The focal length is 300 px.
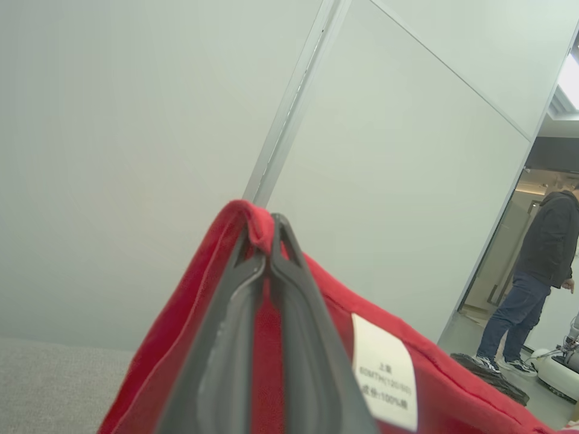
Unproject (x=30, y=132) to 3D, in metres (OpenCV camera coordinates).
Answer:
(-0.499, -0.163, 0.503)

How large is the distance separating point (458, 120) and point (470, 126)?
6.8 cm

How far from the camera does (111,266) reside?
634mm

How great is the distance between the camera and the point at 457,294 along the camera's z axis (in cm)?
125.6

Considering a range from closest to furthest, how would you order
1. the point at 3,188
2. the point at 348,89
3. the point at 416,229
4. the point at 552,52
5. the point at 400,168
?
the point at 3,188 < the point at 348,89 < the point at 400,168 < the point at 416,229 < the point at 552,52

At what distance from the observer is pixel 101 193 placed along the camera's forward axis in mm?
588

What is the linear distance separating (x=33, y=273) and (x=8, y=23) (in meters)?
0.488

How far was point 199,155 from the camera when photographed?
26.23 inches

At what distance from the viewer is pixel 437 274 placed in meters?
1.192

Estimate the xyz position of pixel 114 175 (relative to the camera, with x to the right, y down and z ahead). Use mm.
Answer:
(-374, -89, 592)

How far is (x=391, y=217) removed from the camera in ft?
3.310

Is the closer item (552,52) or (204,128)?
(204,128)

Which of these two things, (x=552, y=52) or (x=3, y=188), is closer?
(x=3, y=188)

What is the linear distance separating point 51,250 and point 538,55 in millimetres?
1726

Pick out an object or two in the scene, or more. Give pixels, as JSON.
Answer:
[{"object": "person", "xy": [547, 272]}]

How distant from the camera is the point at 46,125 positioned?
51.2 cm

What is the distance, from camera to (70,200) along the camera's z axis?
56.5 cm

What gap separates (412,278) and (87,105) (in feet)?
3.699
